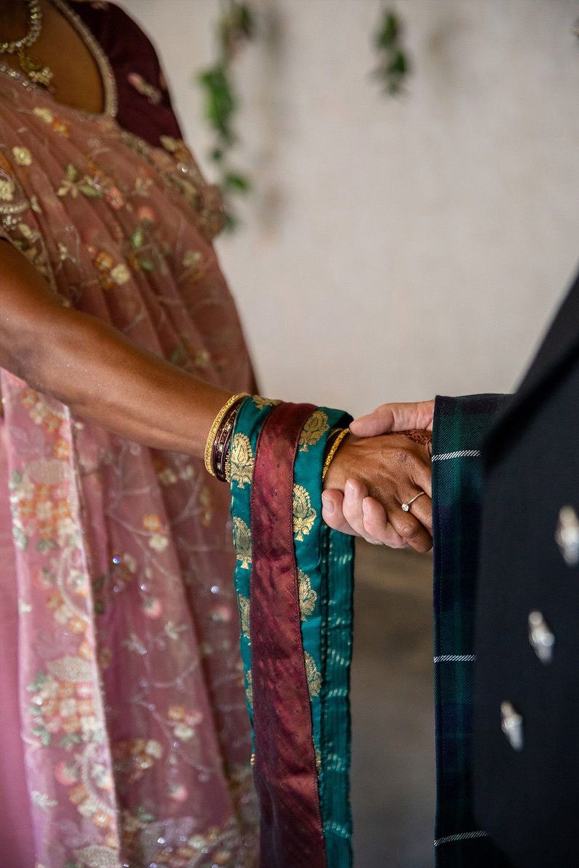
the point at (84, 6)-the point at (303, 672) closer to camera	the point at (303, 672)
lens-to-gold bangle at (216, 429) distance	80.9 cm
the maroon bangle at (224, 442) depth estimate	80.7 cm
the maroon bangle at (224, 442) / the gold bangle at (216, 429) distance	1.1 cm
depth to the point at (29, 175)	87.2 cm
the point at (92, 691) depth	90.3 cm
